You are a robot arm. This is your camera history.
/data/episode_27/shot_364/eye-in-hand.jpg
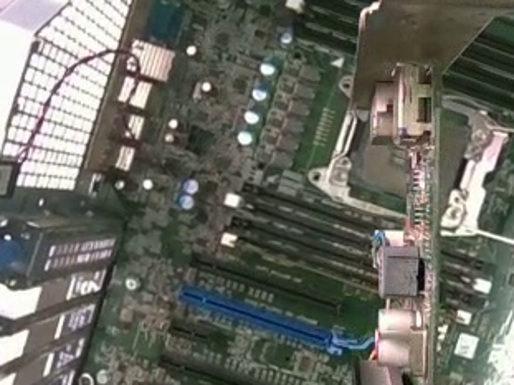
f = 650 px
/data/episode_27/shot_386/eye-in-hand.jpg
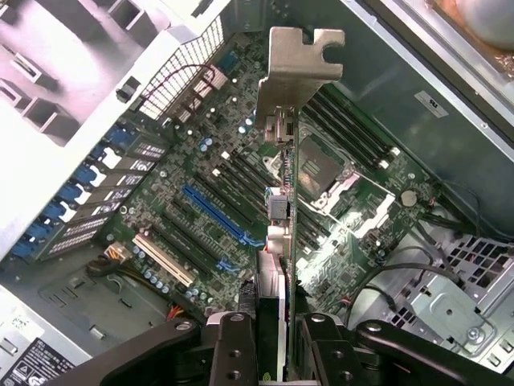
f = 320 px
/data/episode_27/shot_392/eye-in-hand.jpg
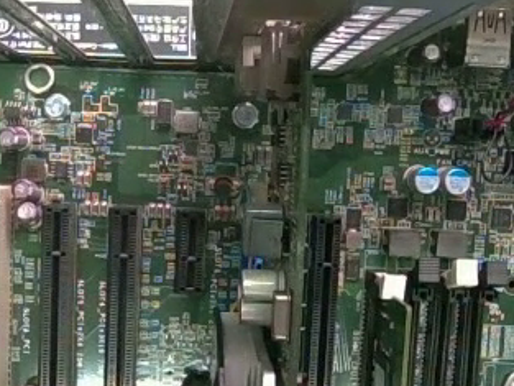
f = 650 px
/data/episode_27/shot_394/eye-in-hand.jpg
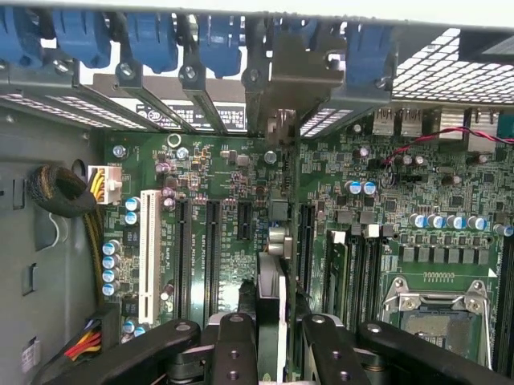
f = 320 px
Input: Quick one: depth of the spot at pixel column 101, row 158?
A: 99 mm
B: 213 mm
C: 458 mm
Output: B: 213 mm
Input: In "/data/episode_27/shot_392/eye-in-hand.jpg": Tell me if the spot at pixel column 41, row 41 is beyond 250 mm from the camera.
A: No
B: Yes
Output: A: No
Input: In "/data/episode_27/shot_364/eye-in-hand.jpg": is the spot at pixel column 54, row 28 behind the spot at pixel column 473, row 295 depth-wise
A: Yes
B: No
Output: B: No
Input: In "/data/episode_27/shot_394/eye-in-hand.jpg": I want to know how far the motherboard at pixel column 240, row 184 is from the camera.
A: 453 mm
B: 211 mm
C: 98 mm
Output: B: 211 mm
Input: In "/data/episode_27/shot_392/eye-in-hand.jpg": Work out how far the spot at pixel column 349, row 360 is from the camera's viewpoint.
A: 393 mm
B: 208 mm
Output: B: 208 mm
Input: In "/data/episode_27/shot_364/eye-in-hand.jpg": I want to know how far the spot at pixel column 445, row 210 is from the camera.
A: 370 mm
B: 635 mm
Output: A: 370 mm
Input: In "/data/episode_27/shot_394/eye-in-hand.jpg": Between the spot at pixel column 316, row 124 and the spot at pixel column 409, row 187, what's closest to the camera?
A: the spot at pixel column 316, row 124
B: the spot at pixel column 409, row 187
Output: A: the spot at pixel column 316, row 124
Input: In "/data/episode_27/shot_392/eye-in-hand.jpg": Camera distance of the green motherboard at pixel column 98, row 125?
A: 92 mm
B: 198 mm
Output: B: 198 mm
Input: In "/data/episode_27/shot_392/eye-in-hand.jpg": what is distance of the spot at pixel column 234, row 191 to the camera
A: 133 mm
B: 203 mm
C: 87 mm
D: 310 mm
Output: B: 203 mm
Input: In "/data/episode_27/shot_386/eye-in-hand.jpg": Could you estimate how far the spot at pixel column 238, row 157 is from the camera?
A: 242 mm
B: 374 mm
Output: B: 374 mm
